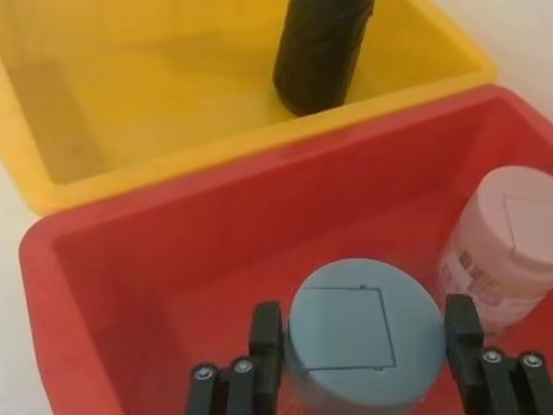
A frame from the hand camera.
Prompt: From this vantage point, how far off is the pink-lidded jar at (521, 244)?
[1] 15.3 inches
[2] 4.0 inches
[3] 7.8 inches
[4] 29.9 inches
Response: [3] 7.8 inches

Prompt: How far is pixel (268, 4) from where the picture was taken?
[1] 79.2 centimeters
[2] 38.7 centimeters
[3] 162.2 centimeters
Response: [2] 38.7 centimeters

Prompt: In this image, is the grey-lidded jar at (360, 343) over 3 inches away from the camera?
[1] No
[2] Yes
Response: [2] Yes

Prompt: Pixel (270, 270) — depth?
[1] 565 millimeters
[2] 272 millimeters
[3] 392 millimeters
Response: [2] 272 millimeters

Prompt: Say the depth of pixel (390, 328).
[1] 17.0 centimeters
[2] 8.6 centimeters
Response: [1] 17.0 centimeters

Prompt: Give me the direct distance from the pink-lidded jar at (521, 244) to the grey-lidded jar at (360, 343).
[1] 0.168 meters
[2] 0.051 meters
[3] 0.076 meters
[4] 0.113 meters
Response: [3] 0.076 meters

